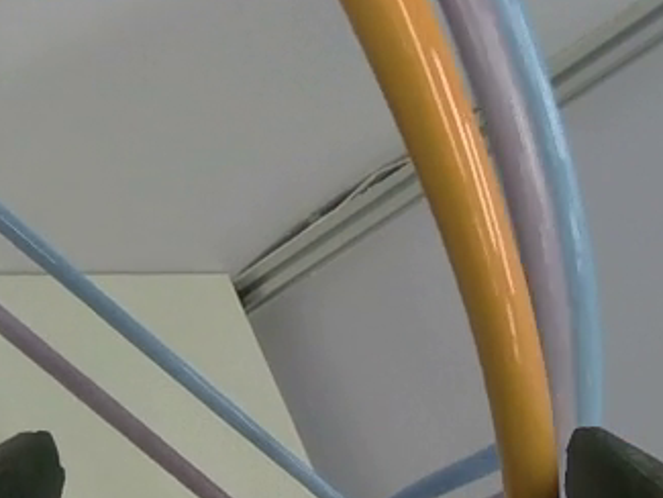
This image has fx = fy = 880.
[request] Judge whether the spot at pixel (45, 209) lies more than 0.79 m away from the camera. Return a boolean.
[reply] false
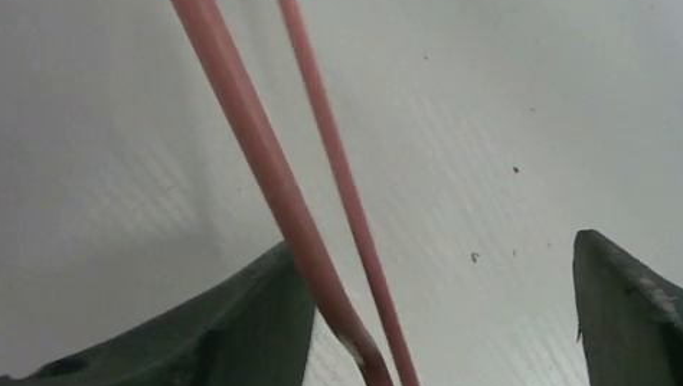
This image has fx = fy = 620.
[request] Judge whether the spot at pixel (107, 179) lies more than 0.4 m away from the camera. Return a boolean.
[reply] false
